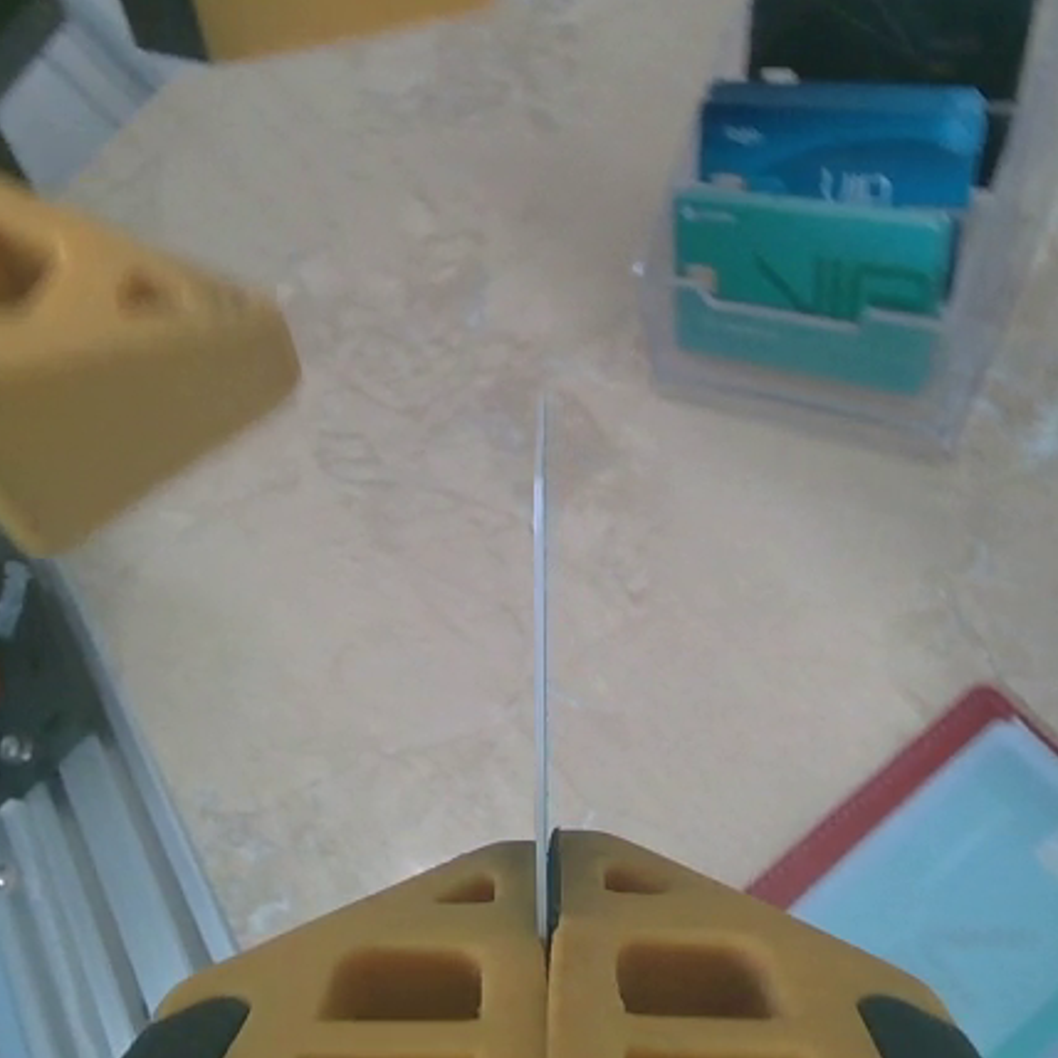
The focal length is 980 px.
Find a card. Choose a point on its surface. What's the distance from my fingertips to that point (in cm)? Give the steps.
Where the fingertips would meet: at (555, 884), depth ≈ 9.4 cm
Card: at (854, 144), depth ≈ 29.2 cm
Ahead = object depth − fingertip depth = 29.2 − 9.4 = 19.8 cm
Right of the fingertips ≈ 9.2 cm
Down from the fingertips ≈ -15.1 cm
Straight-line distance = √(ahead² + right² + down²) = √(19.8² + 9.2² + (-15.1)²) = 26.5 cm
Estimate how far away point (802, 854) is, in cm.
26.6
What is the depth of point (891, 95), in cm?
28.4
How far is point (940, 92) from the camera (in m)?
0.277
